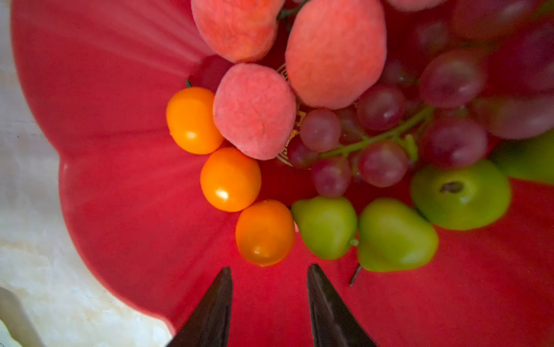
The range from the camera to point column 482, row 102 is 0.066 m.
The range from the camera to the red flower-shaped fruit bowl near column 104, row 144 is 0.098 m.
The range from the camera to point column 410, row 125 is 0.082 m.
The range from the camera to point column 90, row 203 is 0.098 m.
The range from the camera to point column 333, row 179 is 0.089 m.
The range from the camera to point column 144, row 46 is 0.103 m.
